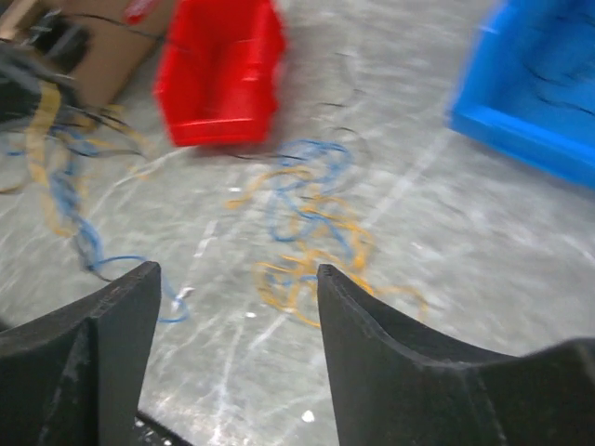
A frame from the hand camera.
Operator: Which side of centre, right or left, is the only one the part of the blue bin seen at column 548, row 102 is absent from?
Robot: left
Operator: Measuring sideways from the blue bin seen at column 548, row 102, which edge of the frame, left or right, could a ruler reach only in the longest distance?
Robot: left
